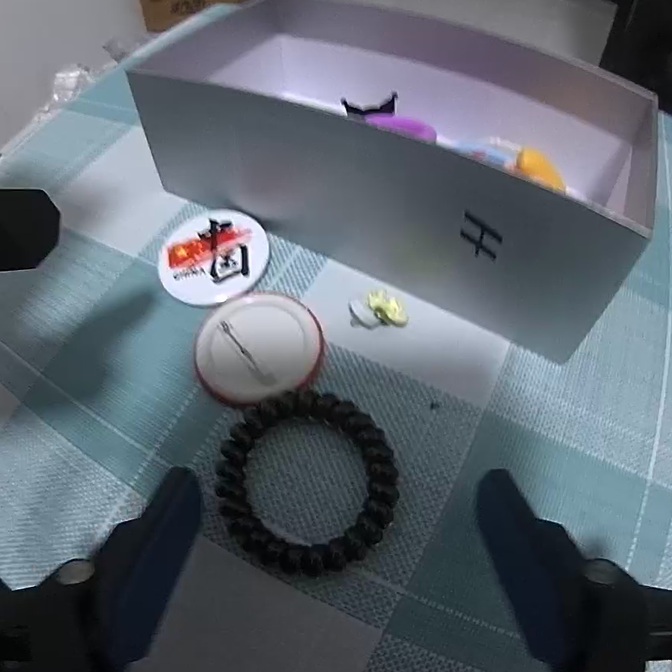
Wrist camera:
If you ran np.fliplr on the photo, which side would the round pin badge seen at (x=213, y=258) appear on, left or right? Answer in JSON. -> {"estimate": "right"}
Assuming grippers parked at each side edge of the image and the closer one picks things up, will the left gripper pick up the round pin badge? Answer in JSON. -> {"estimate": "yes"}
